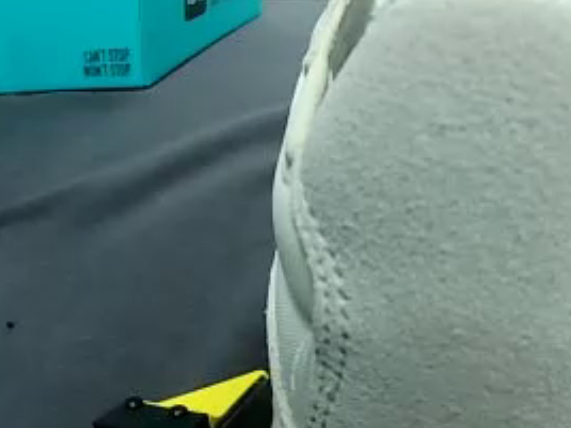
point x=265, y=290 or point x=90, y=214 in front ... Point x=265, y=290
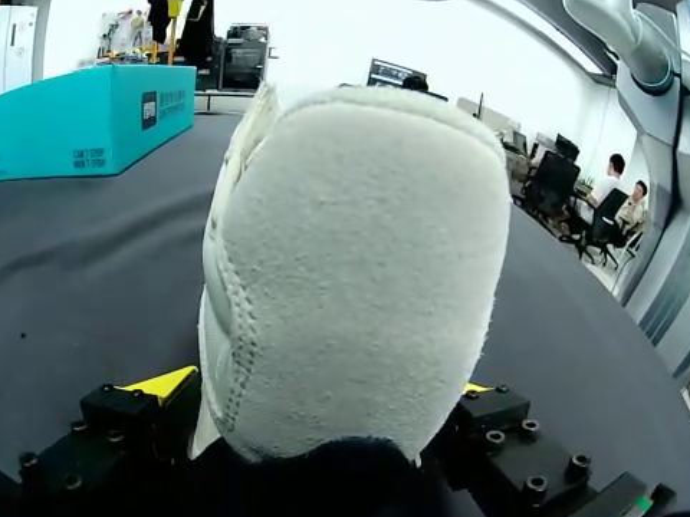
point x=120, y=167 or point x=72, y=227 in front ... Point x=72, y=227
